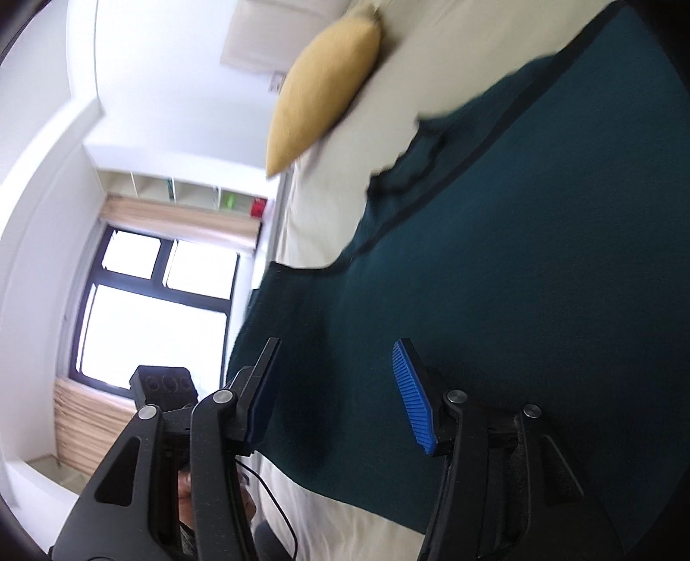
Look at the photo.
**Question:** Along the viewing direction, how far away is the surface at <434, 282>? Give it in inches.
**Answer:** The depth is 5.7 inches.

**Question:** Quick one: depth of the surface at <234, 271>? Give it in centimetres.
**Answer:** 260.5 centimetres or so.

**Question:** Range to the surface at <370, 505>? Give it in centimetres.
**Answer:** Depth: 12.3 centimetres.

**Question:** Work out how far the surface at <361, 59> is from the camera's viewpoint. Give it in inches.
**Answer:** 12.5 inches, roughly.

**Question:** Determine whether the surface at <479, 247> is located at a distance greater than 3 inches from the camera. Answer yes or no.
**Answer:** Yes.

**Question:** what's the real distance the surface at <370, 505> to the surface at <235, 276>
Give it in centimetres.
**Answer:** They're about 269.4 centimetres apart.

